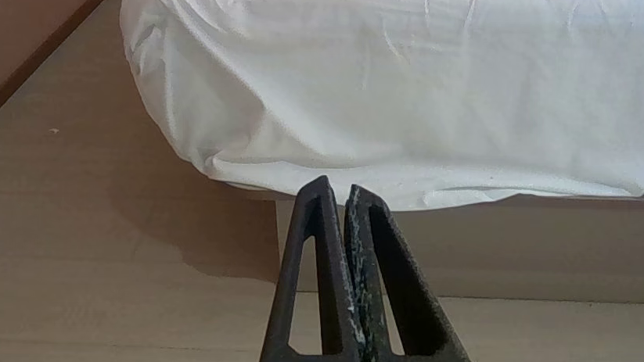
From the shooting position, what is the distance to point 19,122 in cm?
139.0

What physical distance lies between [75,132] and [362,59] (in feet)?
3.356

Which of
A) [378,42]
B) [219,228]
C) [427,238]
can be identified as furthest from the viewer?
[219,228]

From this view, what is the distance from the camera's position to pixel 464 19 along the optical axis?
586 millimetres

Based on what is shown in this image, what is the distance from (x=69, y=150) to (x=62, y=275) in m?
0.434

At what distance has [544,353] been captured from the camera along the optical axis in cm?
88.3

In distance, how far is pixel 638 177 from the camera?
663 millimetres

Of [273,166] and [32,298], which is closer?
[273,166]

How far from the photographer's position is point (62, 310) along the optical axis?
0.907m

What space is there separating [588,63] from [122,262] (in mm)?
862

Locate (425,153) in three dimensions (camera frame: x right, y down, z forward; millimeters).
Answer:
(135, -35, 684)

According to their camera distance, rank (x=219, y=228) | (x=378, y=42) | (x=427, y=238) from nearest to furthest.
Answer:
(x=378, y=42) → (x=427, y=238) → (x=219, y=228)

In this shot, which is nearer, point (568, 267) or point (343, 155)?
point (343, 155)

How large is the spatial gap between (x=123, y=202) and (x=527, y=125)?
0.867m

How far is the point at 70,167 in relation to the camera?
1235mm

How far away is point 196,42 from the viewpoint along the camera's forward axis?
61.1cm

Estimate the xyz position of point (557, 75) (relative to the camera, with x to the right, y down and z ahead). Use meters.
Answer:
(0.274, -0.122, 0.612)

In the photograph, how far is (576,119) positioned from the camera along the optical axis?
2.102ft

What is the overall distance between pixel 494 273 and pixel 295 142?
1.558ft

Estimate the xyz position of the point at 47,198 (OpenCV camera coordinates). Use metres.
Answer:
(-0.634, 0.042, 1.146)

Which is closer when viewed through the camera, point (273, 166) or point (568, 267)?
point (273, 166)

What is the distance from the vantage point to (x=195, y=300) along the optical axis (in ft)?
3.030

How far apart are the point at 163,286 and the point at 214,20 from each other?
0.550 m
